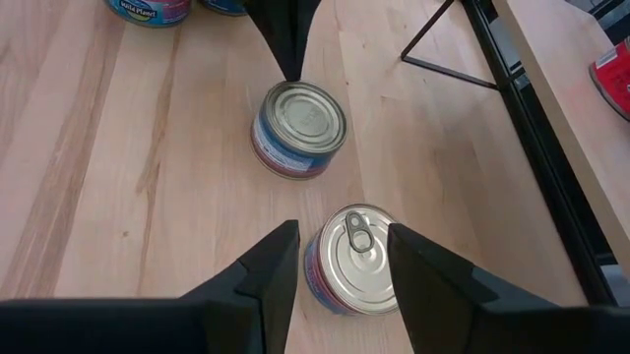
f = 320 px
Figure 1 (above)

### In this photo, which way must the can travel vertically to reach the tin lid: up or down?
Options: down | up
up

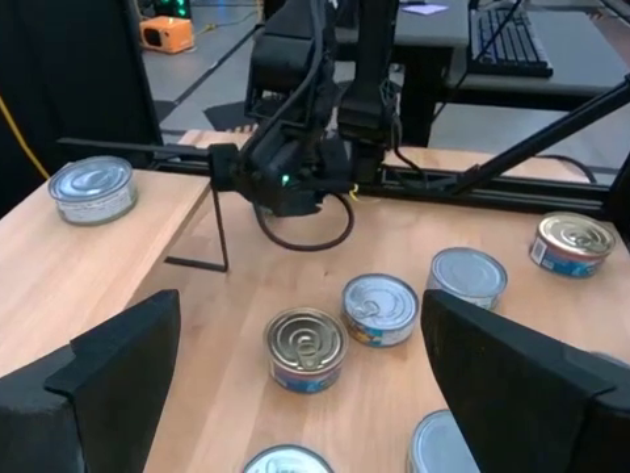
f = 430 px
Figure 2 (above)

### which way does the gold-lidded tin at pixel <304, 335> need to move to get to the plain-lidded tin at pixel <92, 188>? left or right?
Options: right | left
left

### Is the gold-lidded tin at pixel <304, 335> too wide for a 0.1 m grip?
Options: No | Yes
No

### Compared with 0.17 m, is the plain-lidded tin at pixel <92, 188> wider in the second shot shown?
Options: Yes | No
No

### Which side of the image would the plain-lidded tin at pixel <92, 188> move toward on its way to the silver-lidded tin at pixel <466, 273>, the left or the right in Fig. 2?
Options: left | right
right

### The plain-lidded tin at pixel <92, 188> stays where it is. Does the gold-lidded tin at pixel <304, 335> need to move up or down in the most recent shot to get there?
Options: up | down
up

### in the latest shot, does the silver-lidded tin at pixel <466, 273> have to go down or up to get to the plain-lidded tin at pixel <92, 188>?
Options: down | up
up

